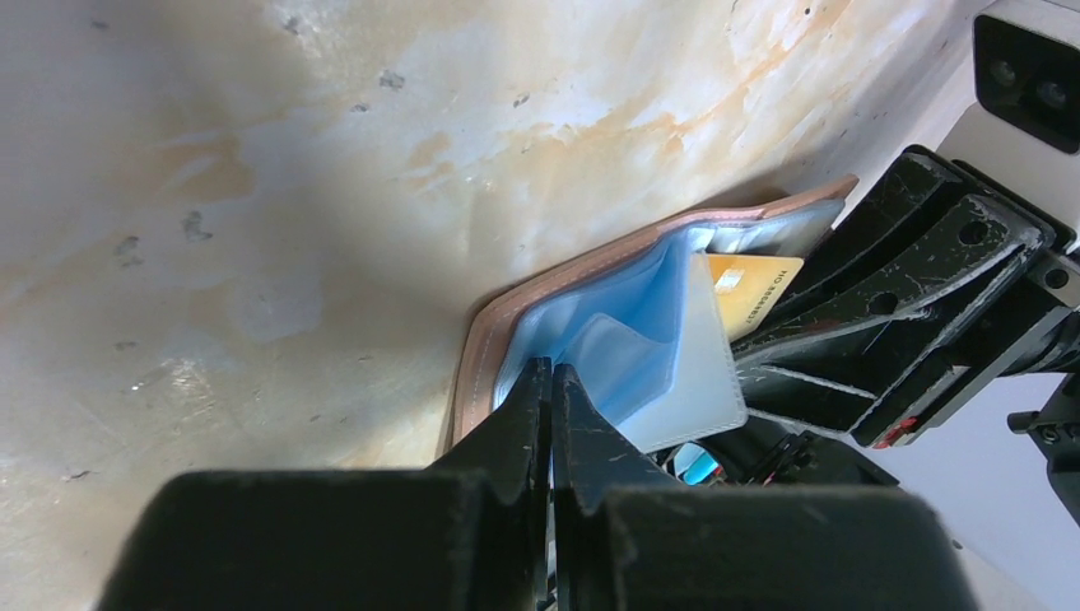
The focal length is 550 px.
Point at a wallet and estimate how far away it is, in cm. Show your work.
Location: (613, 315)
Edge pixels: (631, 233), (689, 439)
Size in the image = √((689 - 631)² + (439 - 233)²) = 214 px
Real size ≈ 5.5 cm
Depth = focal length × real size / size in the image = 550 × 5.5 / 214 = 14.1 cm
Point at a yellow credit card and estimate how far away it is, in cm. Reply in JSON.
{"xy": [752, 279], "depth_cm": 17.7}
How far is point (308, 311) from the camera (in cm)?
8.4
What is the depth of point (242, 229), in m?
0.067
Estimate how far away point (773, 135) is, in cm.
15.7
